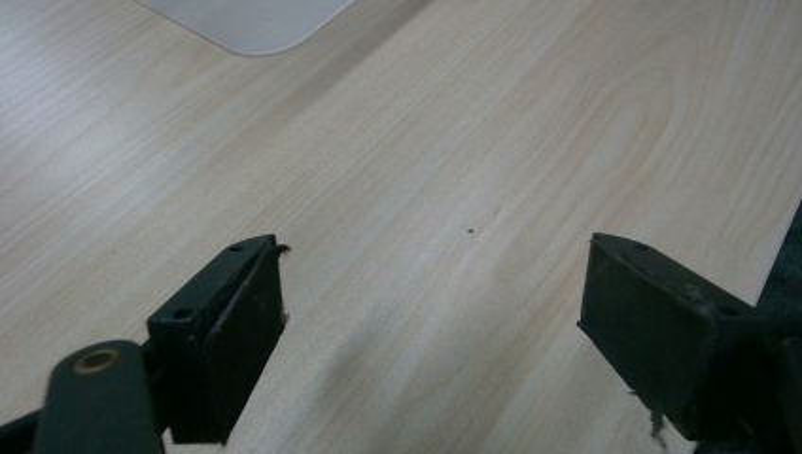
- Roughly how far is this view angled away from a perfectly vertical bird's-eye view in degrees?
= 29
